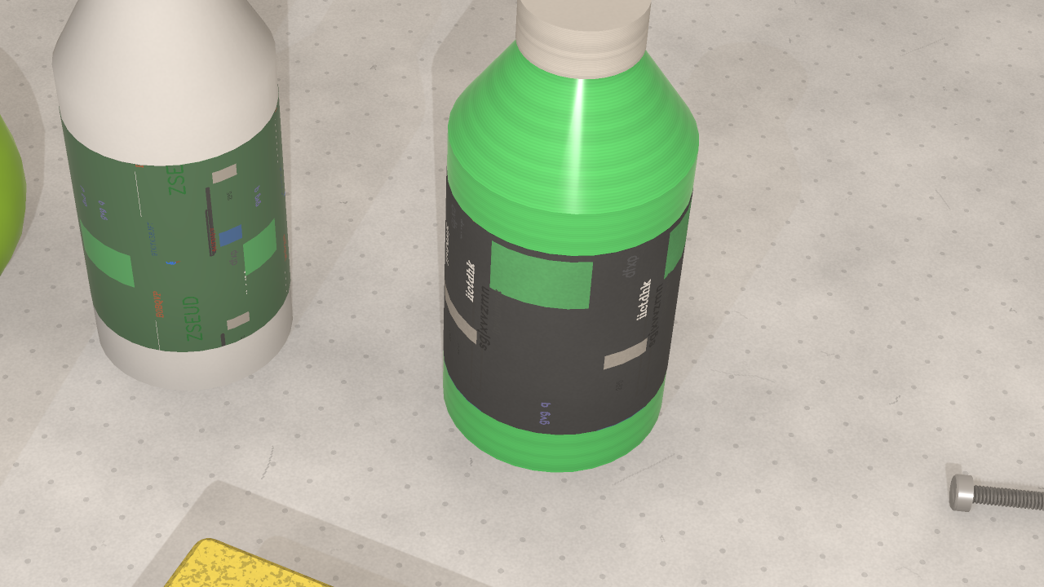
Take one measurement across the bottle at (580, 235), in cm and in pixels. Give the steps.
Physical size ≈ 5.8 cm
Endpoints: (446, 233), (685, 238)
Apparent size = √((685 - 446)² + (238 - 233)²) = 239 px
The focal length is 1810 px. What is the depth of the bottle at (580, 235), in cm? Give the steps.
Distance from the camera = focal length · physical size / apparent size = 1810 · 5.8 / 239 = 43.9 cm
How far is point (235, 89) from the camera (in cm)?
43.0
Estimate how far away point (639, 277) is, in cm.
43.1
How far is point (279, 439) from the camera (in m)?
0.477
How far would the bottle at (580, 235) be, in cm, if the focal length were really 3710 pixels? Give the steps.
Distance from the camera = focal length · physical size / apparent size = 3710 · 5.8 / 239 = 90.0 cm
